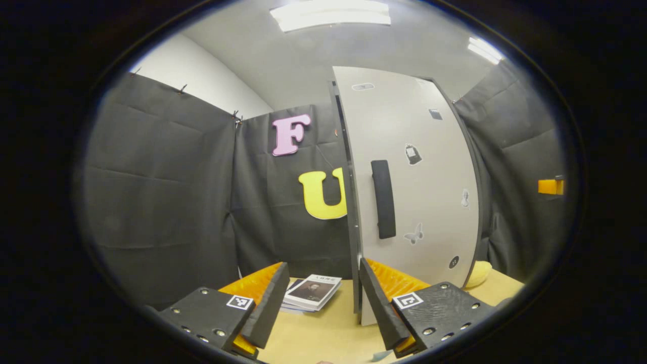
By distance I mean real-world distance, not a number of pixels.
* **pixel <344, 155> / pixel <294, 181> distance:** 66.1 cm.
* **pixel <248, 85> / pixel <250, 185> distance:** 211.7 cm.
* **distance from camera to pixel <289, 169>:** 104.6 cm.
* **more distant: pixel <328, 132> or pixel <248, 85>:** Pixel <248, 85>.
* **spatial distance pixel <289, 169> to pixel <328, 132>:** 39.4 cm.
